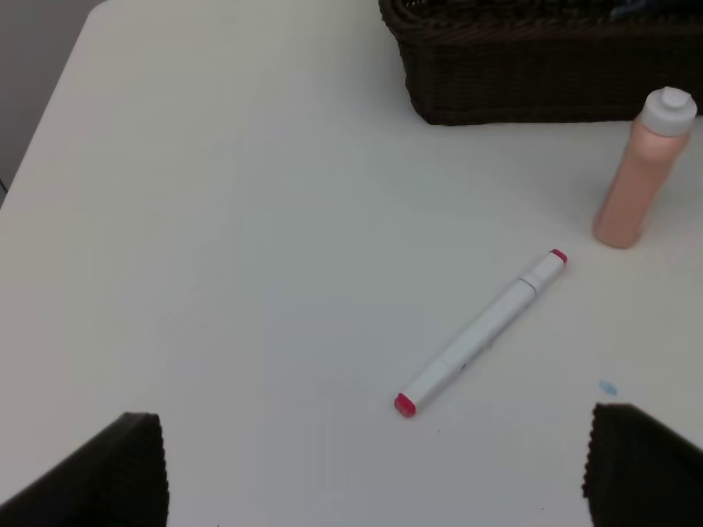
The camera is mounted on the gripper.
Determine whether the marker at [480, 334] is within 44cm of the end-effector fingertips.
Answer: yep
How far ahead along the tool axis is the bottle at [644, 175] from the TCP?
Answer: approximately 302mm
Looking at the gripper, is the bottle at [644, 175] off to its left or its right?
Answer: right
